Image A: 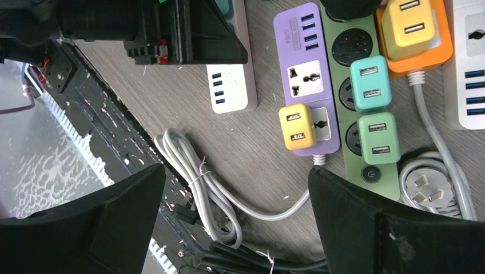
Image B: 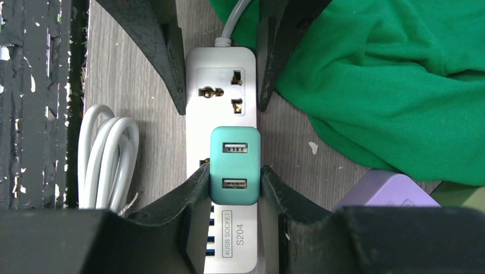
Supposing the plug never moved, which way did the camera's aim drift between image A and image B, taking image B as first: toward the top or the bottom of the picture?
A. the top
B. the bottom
B
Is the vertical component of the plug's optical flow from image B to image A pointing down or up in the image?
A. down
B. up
B
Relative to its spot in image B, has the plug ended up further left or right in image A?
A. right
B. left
A
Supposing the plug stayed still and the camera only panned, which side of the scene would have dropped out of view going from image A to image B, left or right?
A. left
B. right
A
